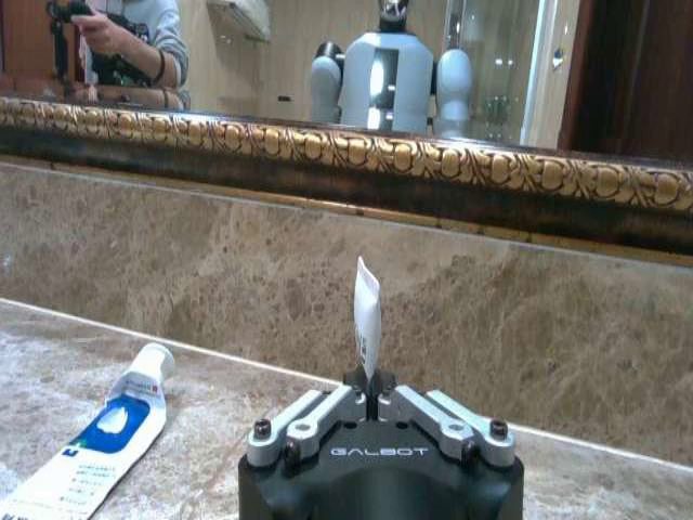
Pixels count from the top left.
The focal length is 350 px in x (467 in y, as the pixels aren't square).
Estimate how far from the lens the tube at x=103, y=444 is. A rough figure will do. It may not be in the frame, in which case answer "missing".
Estimated at 9 inches.
